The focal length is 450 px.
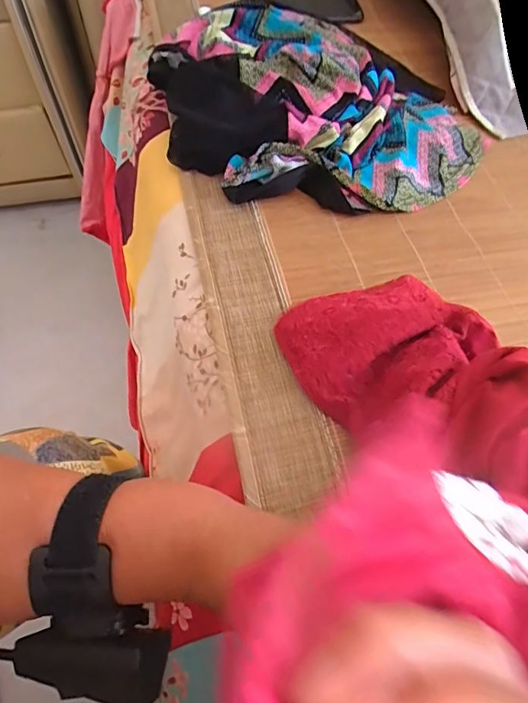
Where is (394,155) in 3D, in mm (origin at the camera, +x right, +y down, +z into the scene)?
(117, -176, 409)

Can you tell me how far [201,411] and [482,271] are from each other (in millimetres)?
259

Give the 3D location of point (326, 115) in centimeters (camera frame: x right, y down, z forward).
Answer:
(5.6, -21.2, 41.0)

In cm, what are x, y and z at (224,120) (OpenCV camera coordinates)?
(-3.7, -21.2, 42.1)

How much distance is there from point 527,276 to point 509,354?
0.555 feet

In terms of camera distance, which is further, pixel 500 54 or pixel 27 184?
pixel 27 184

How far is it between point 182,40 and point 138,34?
0.073 meters

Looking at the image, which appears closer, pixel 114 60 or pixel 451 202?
pixel 451 202

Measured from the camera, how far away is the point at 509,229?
411mm

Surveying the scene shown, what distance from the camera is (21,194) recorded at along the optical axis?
96.7cm

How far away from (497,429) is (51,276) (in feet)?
3.431

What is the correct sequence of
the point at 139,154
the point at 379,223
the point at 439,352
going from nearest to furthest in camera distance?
1. the point at 439,352
2. the point at 379,223
3. the point at 139,154

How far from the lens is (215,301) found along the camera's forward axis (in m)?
0.341

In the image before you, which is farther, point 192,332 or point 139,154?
point 139,154

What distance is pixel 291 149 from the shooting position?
0.395 meters

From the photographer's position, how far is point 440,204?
1.346 ft

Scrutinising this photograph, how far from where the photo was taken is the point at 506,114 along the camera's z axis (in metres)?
0.463

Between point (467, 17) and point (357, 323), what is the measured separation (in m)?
0.377

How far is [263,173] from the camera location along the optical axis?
1.316ft

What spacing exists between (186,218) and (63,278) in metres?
0.785

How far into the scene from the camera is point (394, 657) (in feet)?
0.329

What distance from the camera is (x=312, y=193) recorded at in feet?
1.307

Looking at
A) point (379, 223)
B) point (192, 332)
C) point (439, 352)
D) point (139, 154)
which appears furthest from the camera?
point (139, 154)
